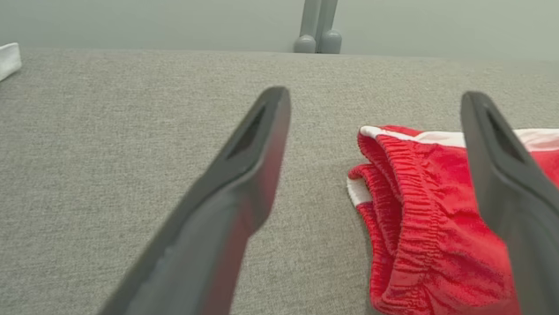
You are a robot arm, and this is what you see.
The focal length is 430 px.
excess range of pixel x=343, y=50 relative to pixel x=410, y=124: 436 millimeters
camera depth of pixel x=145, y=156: 286 millimeters
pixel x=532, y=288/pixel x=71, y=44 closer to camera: Pixel x=532, y=288
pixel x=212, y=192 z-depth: 77 millimeters
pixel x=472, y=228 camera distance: 201 millimeters
